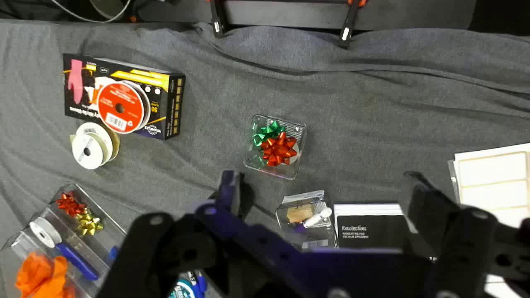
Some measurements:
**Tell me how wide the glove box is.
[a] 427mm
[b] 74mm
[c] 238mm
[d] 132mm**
[d] 132mm

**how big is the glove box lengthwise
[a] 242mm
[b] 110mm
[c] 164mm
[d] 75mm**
[a] 242mm

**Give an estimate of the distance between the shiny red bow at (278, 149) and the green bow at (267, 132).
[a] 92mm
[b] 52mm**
[b] 52mm

